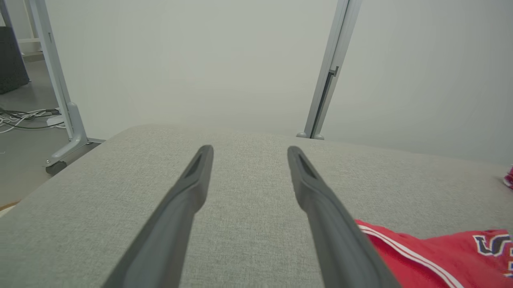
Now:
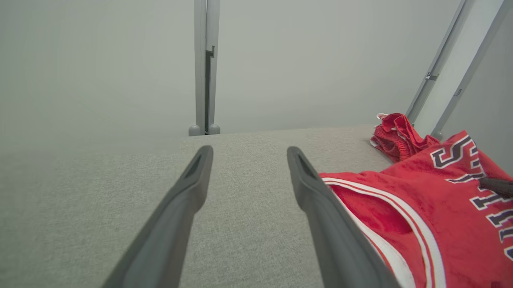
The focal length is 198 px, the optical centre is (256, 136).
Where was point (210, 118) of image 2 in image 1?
[317, 128]
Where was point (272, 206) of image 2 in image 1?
[402, 205]
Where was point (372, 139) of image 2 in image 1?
[505, 178]
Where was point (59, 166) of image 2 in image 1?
[235, 139]
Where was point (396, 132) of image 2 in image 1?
out of view
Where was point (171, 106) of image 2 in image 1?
[288, 113]
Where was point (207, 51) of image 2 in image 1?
[330, 70]
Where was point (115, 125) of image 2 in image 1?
[244, 121]
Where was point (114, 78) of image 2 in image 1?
[254, 85]
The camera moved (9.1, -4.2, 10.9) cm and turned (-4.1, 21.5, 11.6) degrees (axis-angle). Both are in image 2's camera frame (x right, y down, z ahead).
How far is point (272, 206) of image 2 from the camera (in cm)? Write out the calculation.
Same point in image 1: (402, 205)
Lens distortion: small
Without the rotation = (402, 205) rotated by (4.1, -21.5, -11.6) degrees = (315, 161)
Parallax in y = 161 - 206 = -45 px
Pixels from centre = 161 - 136 = 25 px
Depth = (focal length · move down - pixels from centre · move ahead) / parallax = (198 · (-4.2) - 25 · 10.9) / (-45) = (-831.6 - 272.5) / (-45) = -1104.1 / (-45) = 24.5 cm
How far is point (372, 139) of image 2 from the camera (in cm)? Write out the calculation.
Same point in image 1: (505, 178)
Lens distortion: too large to triangulate
Depth by eye ≈ 44.7 cm
